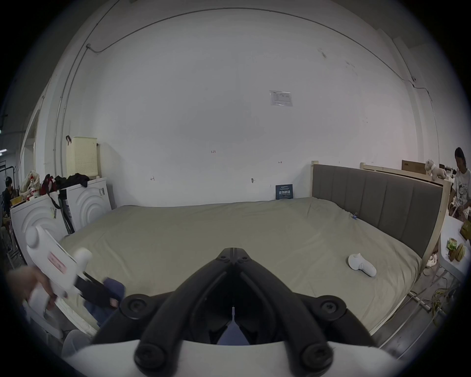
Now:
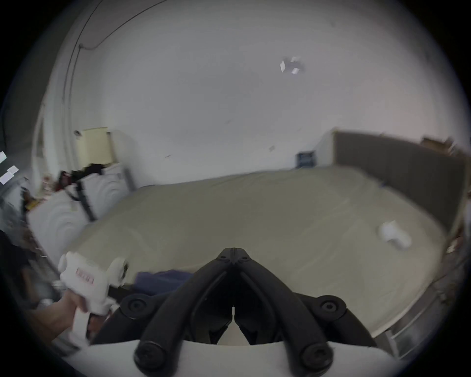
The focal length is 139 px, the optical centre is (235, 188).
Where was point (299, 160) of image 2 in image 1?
[278, 192]
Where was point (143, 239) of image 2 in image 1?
[124, 260]
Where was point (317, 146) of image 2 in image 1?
[296, 180]
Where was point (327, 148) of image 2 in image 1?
[305, 180]
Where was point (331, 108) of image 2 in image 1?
[311, 143]
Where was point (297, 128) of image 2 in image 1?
[278, 162]
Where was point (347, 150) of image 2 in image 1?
[324, 184]
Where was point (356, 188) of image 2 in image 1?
[330, 221]
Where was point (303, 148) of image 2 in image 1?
[282, 180]
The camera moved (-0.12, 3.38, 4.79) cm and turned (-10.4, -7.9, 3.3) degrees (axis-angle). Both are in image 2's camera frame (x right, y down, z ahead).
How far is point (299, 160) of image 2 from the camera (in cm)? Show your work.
In image 1: (278, 192)
Lens distortion: too large to triangulate
Depth ≈ 115.2 cm
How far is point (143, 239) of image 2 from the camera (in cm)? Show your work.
In image 1: (124, 260)
Lens distortion: too large to triangulate
Depth ≈ 48.0 cm
